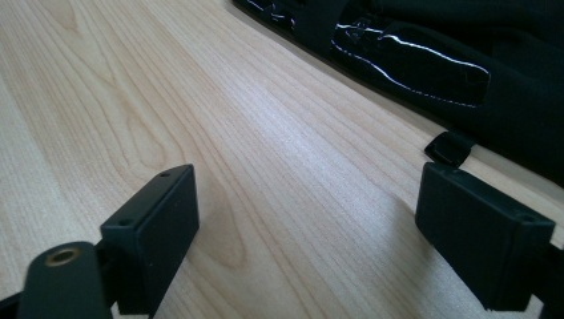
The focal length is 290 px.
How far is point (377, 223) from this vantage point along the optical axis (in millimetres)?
104

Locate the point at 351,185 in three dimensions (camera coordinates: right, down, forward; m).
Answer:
(0.027, 0.010, 0.111)

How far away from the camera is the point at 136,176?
0.112 meters

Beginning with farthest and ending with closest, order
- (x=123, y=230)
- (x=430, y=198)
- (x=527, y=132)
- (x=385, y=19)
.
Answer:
(x=385, y=19)
(x=527, y=132)
(x=430, y=198)
(x=123, y=230)

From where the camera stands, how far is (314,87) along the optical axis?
134mm

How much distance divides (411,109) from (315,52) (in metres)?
0.053

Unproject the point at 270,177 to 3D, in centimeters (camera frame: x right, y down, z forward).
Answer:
(-0.4, 0.7, 11.3)

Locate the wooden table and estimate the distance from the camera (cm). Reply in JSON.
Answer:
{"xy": [201, 108], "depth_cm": 12.8}

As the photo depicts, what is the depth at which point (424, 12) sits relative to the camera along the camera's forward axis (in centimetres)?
12.7

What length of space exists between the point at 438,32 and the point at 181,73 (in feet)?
0.389

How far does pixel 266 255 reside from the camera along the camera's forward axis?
0.322ft

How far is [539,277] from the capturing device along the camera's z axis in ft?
0.200

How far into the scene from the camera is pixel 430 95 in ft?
0.390

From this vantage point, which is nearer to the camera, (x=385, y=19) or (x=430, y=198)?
(x=430, y=198)

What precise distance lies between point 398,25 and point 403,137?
51 millimetres

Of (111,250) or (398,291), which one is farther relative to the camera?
(398,291)

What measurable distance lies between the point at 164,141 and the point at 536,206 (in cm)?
14.7

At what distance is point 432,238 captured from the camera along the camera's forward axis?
0.089 m
